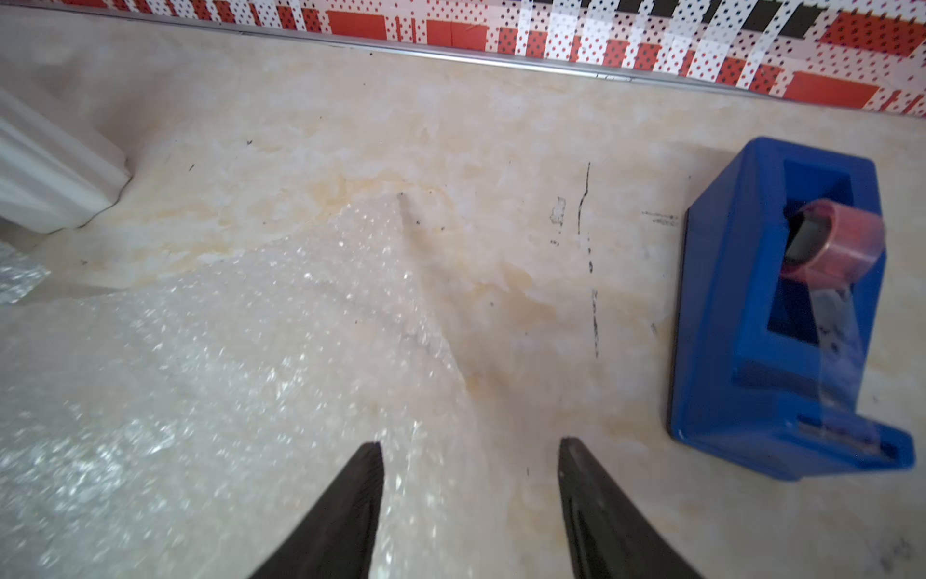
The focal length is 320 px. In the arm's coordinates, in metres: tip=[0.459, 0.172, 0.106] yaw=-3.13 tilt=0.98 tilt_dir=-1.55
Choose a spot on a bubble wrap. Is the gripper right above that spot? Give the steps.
Bubble wrap: at (197, 394)
Where the gripper would land: (470, 475)
Gap right in the image ≈ -0.162 m
Gap up in the image ≈ 0.037 m
Image right, in the arm's axes = (cos(yaw), sin(yaw)) = (cos(-3.13), sin(-3.13)) = (-1.000, -0.012)
Image up, in the arm's axes = (-sin(yaw), cos(yaw)) = (0.012, -1.000)
Move = gap right × image right + gap up × image up = -0.162 × (-1.000, -0.012) + 0.037 × (0.012, -1.000) = (0.162, -0.035) m
New position = tip + move = (0.459, 0.172) + (0.162, -0.035) = (0.621, 0.137) m
Distance to move = √(0.162² + (-0.035)²) = 0.166 m
Lined up (within 0.02 m)? 0.166 ≥ 0.02, so no
